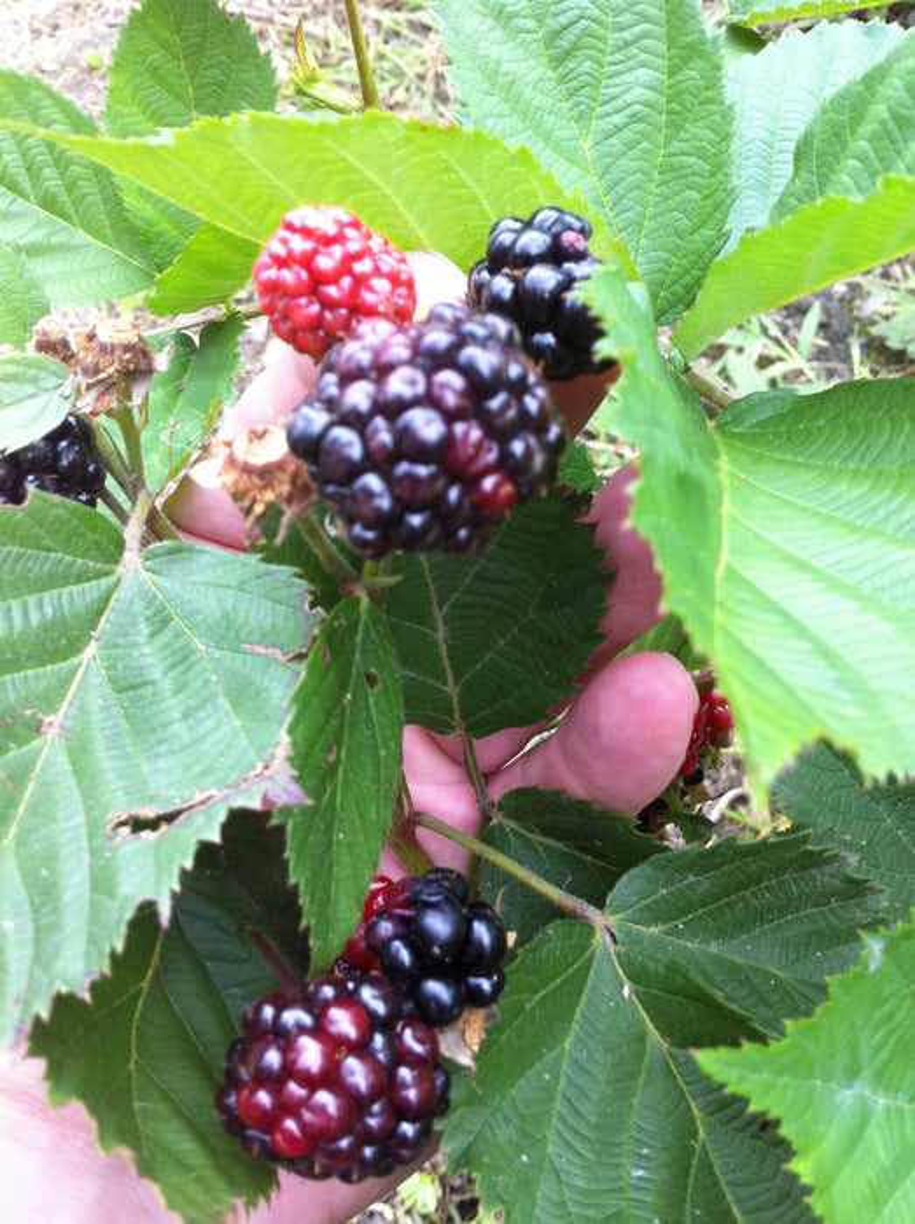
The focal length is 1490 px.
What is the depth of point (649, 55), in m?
0.165
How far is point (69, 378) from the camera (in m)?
0.155
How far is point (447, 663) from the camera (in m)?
0.181
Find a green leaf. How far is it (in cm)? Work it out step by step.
Position in the image: (345, 175)
Edges: (41, 133), (586, 207)
Size in pixels = √((586 − 41)² + (207 − 133)²) = 550 px
Physical size ≈ 5.6 cm
Distance from the camera = focal length × physical size ÷ size in pixels = 1490 × 5.6 ÷ 550 = 15.2 cm
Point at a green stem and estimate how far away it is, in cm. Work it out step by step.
Position in the image: (515, 871)
Edges: (415, 812), (606, 924)
Size in pixels = √((606 − 415)² + (924 − 812)²) = 221 px
Physical size ≈ 2.5 cm
Distance from the camera = focal length × physical size ÷ size in pixels = 1490 × 2.5 ÷ 221 = 16.9 cm
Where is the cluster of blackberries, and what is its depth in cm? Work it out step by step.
Position in the image: (366, 1036)
Edges: (268, 1161), (467, 892)
Size in pixels = √((467 − 268)² + (1161 − 892)²) = 335 px
Physical size ≈ 3.3 cm
Distance from the camera = focal length × physical size ÷ size in pixels = 1490 × 3.3 ÷ 335 = 14.7 cm
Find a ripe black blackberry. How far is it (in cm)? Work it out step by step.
Position in the image: (427, 432)
Edges: (312, 474), (546, 390)
Size in pixels = √((546 − 312)² + (474 − 390)²) = 249 px
Physical size ≈ 2.2 cm
Distance from the camera = focal length × physical size ÷ size in pixels = 1490 × 2.2 ÷ 249 = 13.2 cm
